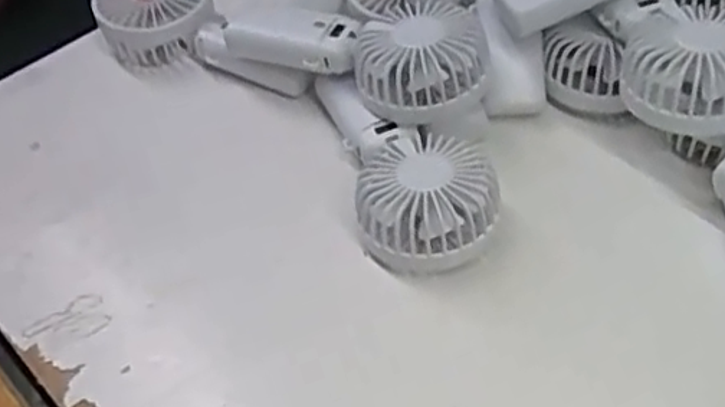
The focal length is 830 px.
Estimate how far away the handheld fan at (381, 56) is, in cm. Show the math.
Endpoints: (228, 50), (483, 38)
Actual size: about 16.8 cm
Size in pixels = sqrt((483 - 228)^2 + (50 - 38)^2) = 255 px
Depth = focal length * actual size / size in pixels = 830 * 16.8 / 255 = 54.7 cm
